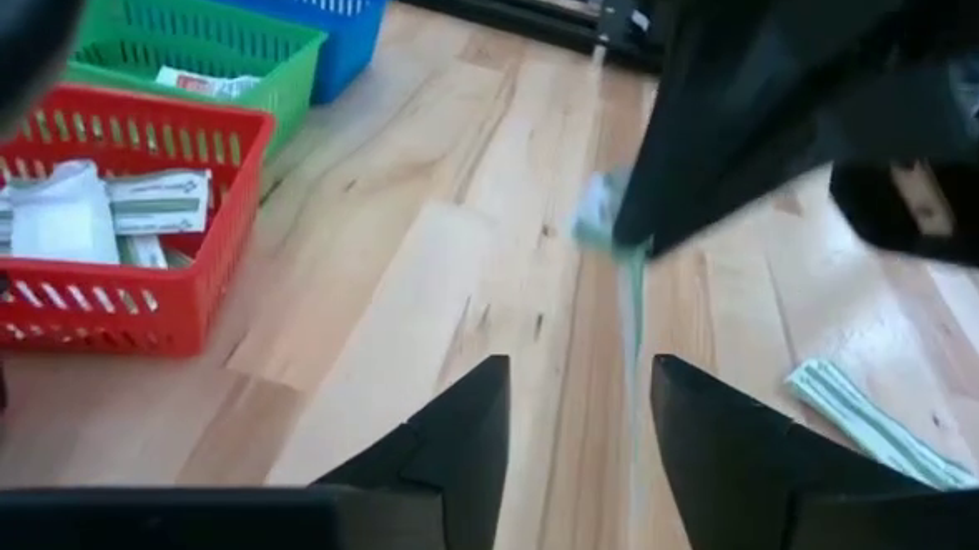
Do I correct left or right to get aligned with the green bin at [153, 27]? left
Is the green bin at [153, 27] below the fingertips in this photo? no
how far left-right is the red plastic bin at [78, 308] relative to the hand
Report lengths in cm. left: 16.4 cm
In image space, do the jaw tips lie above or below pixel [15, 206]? below
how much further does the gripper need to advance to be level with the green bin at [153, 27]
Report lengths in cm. roughly 26.8 cm
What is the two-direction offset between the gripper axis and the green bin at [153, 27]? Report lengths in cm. left: 24.8 cm / up: 9.5 cm
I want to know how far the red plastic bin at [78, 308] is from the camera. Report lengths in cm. roughly 17.9 cm
